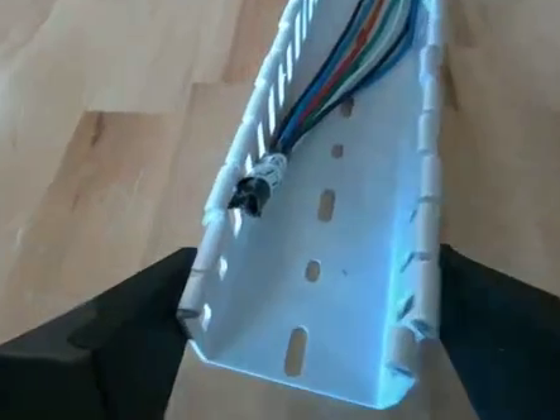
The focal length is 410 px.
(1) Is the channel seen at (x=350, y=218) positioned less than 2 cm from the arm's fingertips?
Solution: no
